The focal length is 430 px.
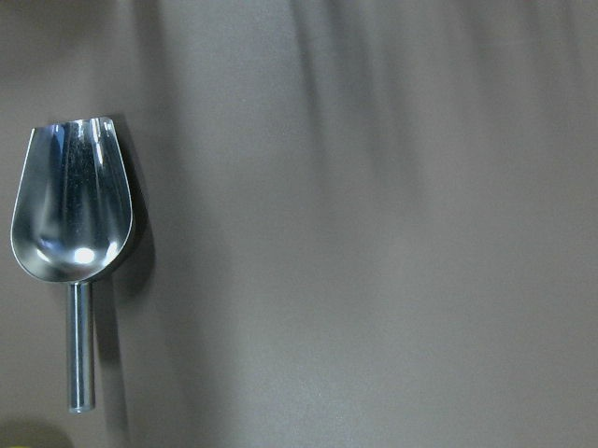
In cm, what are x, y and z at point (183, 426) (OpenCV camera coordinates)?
(-10.0, 17.4, 36.9)

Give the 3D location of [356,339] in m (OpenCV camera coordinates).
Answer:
(0.048, 0.100, 0.370)

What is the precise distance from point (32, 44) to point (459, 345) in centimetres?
46.3

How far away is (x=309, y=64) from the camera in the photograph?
0.383 m

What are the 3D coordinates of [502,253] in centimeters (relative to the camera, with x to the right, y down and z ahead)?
(17.4, 2.7, 37.1)

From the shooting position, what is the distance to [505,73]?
0.379m

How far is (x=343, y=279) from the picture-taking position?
0.373m

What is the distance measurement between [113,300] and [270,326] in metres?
0.139

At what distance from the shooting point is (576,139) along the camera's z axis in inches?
14.75

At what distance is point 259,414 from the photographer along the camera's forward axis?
368mm

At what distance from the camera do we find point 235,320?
373 mm

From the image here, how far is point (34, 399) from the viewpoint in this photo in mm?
372

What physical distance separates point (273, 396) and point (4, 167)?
0.311 metres

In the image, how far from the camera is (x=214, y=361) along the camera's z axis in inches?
14.62

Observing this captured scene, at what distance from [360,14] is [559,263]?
27.8cm

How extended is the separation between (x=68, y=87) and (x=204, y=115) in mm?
125

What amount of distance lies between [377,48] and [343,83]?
1.72 inches

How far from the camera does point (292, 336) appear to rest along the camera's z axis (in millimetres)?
371
